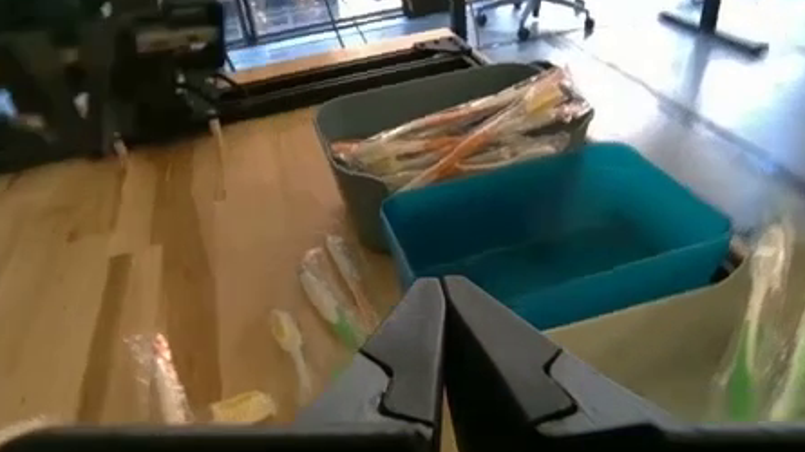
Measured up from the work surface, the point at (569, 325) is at sixty-one millimetres.
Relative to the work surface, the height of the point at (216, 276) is zero millimetres.
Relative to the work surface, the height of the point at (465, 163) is forty-four millimetres.
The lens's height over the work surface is two hundred eighty-three millimetres.
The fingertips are two hundred six millimetres off the work surface.
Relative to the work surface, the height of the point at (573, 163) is fifty-five millimetres.
